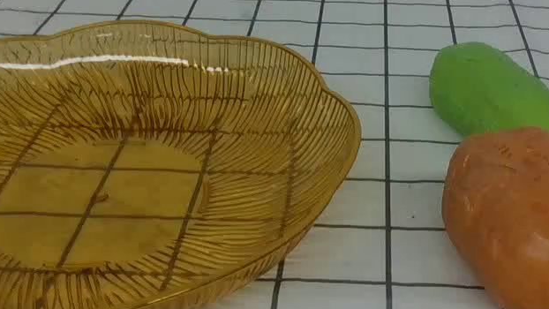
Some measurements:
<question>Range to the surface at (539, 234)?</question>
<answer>Approximately 29.3cm.</answer>
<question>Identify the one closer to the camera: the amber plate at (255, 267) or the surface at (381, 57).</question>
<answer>The amber plate at (255, 267).</answer>
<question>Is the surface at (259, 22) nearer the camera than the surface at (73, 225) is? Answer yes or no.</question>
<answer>No.</answer>
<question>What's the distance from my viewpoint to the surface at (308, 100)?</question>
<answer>Approximately 43.1cm.</answer>
